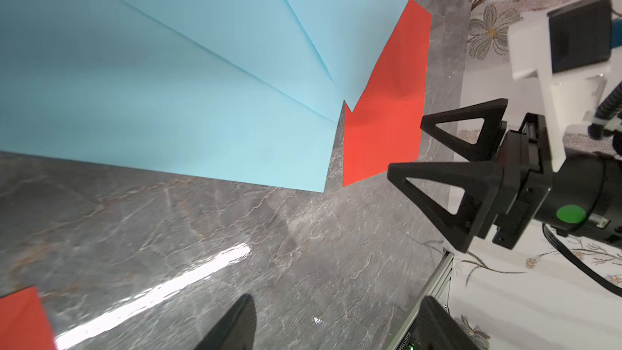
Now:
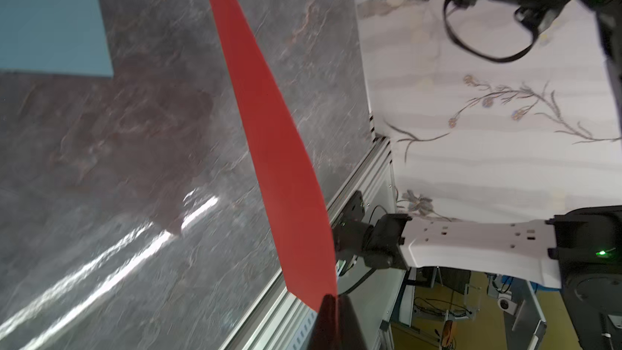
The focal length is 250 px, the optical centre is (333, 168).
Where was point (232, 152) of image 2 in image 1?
[359, 261]
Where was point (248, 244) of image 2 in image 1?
out of view
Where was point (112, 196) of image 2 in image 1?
[284, 298]
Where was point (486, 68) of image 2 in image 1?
hidden
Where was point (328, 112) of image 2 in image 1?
[421, 227]
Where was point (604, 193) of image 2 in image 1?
out of view
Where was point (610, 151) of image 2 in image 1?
out of view
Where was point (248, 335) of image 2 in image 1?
out of view
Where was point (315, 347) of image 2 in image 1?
on the gripper
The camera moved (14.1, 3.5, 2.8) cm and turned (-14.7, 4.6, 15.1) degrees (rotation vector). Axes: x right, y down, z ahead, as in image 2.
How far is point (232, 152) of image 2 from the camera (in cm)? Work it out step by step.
Same point in image 1: (359, 261)
Lens distortion: small, but non-square pixels can throw off triangulation
Depth by eye ≈ 29.2 cm
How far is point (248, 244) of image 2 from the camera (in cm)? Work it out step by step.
Same point in image 1: out of view, so can't triangulate
Depth by eye ≈ 32.6 cm
